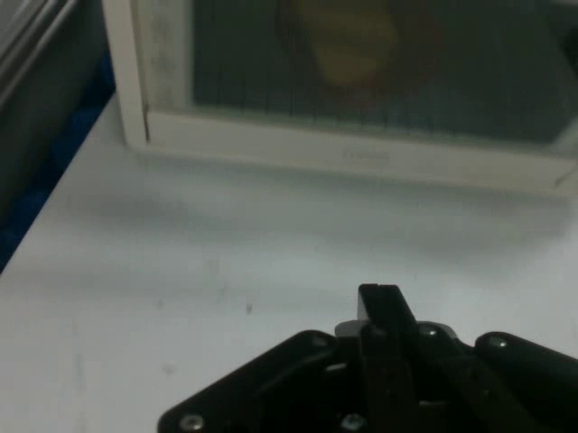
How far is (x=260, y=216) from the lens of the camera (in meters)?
0.524

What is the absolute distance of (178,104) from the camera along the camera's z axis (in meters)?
0.468

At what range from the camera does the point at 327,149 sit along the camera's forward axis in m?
0.501

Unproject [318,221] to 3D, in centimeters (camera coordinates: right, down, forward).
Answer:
(2.8, 0.6, 53.2)

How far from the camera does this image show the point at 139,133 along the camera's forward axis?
477 mm

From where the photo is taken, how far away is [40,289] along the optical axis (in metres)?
0.459

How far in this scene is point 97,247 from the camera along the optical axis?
484mm

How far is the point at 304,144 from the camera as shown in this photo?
49.7cm

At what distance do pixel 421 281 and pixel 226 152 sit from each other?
220 mm

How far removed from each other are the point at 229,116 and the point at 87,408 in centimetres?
26.1

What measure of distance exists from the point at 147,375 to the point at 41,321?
0.098m

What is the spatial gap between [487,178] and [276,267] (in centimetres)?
22.5

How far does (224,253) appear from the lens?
500mm

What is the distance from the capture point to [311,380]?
0.420ft

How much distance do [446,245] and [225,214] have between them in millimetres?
219

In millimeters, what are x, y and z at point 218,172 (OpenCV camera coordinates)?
(-71, -43, 540)

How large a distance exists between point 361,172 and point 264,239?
0.378 ft

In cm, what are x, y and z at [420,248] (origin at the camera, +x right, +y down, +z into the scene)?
(12.8, 3.2, 53.4)
